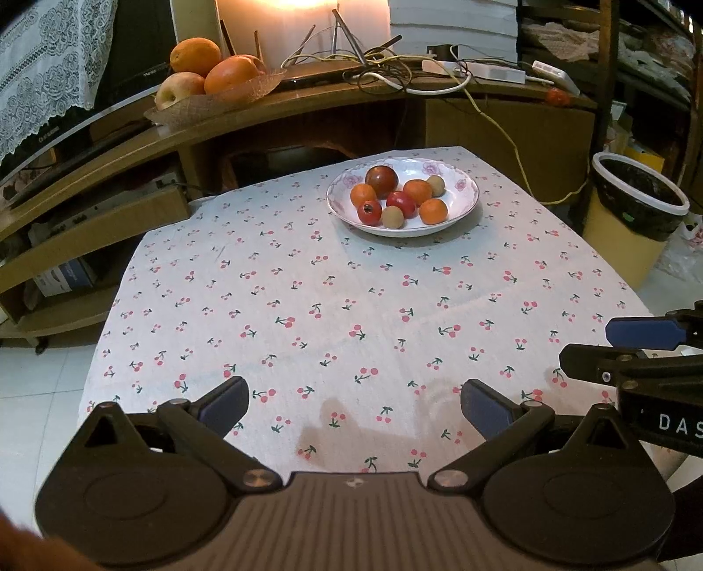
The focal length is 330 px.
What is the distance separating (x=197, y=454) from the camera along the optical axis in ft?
0.212

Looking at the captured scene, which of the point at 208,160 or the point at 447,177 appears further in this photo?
the point at 208,160

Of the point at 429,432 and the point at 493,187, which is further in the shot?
the point at 493,187

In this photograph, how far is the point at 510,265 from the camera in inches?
12.00

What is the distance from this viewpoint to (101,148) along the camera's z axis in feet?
1.549

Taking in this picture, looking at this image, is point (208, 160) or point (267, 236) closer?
point (267, 236)

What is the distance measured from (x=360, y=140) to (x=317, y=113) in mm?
102

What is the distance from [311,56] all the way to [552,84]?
57.9 cm

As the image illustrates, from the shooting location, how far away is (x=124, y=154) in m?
0.369

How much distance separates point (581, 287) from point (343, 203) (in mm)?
290

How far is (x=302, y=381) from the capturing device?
0.246 metres

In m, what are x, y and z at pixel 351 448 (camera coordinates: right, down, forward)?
(-0.001, 0.097, 0.204)

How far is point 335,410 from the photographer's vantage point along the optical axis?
0.226 m

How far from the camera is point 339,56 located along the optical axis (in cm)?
56.8

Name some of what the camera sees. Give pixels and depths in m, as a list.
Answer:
- cherry-print tablecloth [334,299]: 0.305 m
- white plate [466,207]: 0.349 m
- small fruits [398,198]: 0.358 m

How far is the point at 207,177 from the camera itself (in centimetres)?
48.9

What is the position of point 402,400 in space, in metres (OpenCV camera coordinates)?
(0.035, 0.069, 0.226)

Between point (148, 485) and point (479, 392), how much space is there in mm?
122
